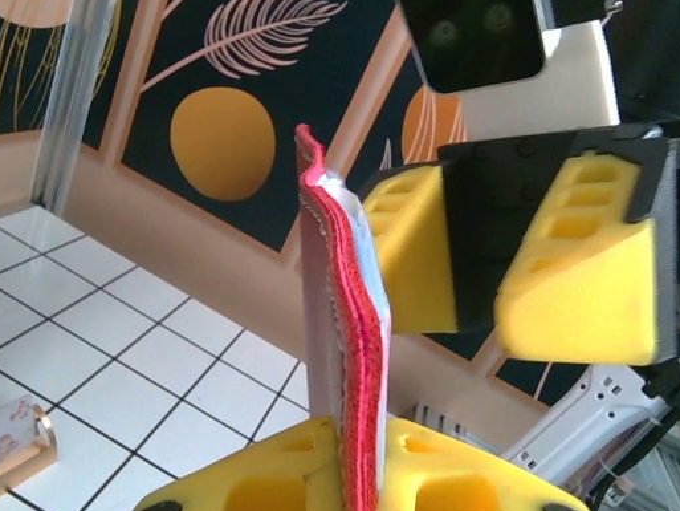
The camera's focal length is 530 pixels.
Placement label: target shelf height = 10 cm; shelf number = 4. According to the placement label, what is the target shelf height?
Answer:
The target shelf height is 10 cm.
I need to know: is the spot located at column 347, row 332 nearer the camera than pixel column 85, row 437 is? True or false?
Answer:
True.
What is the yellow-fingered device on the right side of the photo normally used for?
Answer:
It is normally used for gripping and holding objects.
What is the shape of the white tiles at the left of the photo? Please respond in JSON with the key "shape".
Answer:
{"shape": "square"}
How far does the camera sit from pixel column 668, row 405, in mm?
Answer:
466 mm.
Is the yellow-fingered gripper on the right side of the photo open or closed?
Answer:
Open
